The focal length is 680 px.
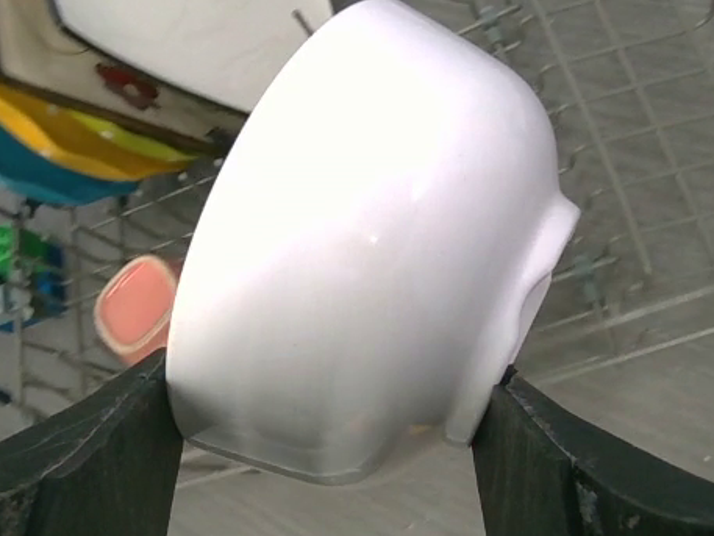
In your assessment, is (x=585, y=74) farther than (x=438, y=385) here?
Yes

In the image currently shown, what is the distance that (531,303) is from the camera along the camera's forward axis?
126 mm

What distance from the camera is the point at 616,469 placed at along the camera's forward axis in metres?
0.09

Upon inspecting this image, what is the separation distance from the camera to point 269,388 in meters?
0.12

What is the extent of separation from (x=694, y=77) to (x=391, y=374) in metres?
0.40

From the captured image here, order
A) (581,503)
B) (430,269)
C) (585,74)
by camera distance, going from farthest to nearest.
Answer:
(585,74)
(430,269)
(581,503)

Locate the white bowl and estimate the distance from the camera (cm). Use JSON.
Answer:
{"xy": [364, 230], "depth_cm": 10.9}

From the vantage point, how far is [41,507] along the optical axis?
7.4 cm

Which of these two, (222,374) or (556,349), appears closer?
(222,374)

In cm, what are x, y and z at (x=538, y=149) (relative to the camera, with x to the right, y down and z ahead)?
(3.3, -2.1, 12.4)

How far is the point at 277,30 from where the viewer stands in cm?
43.6

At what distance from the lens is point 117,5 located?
33.7 centimetres

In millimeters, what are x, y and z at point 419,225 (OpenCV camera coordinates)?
(10, -7, 111)

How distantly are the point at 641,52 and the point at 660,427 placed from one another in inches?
9.44

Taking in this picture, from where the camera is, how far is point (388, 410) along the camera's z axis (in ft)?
0.39

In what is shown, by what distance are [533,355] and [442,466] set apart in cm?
8.8

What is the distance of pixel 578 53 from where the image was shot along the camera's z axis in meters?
0.46

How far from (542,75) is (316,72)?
1.230ft
